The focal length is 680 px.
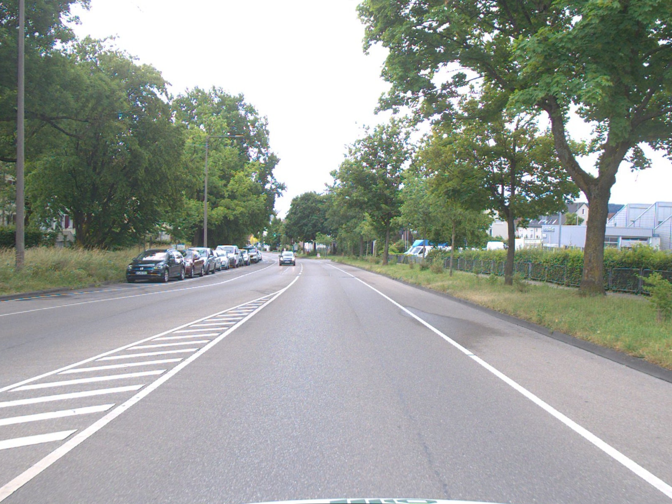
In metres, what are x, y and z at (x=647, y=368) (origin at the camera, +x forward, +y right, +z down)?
(9.03, 4.18, 1.49)

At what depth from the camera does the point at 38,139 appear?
31.7 m

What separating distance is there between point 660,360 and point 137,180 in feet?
126

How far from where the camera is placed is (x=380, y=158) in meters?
56.5

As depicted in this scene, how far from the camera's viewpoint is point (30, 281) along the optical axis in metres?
23.2

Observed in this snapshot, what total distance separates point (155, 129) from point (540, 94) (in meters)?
34.9

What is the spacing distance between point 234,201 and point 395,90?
60.8 meters

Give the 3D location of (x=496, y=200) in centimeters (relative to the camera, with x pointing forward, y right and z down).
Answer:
(2432, 579, -175)

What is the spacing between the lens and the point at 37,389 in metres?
7.62

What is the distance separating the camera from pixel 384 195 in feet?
185

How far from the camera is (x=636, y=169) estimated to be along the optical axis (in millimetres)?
19341

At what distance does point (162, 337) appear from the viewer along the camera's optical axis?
12155mm

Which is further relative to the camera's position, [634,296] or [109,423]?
[634,296]

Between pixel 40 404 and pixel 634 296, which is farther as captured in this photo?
pixel 634 296

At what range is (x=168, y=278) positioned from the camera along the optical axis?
102ft

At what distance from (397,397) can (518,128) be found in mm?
22082

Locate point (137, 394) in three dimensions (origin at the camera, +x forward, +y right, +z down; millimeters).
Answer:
(7394, -2154, 1470)

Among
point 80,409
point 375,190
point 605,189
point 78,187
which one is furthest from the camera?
point 375,190

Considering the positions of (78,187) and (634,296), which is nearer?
(634,296)

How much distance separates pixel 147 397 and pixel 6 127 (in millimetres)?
29692

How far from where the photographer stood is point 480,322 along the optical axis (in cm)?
1517

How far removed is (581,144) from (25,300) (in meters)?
19.5

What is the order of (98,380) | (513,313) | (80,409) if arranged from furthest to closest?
(513,313) → (98,380) → (80,409)
